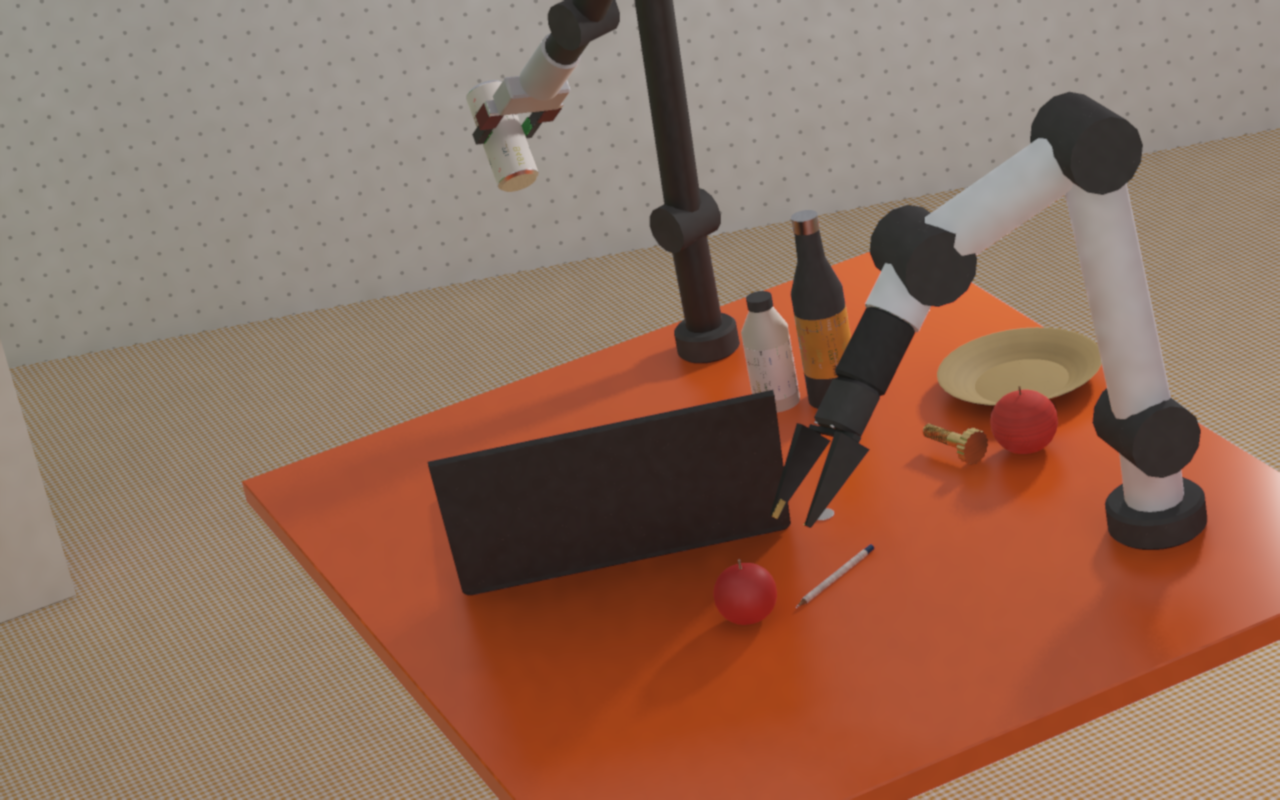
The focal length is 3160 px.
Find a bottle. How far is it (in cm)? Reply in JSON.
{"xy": [769, 351], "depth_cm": 358.5}
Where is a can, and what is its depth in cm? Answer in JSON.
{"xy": [505, 144], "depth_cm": 388.4}
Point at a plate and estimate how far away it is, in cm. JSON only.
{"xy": [1019, 364], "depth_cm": 361.2}
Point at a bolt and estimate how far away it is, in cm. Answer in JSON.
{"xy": [964, 443], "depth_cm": 341.1}
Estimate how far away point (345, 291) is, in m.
6.129
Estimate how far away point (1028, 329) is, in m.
3.642
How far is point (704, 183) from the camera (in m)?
6.080
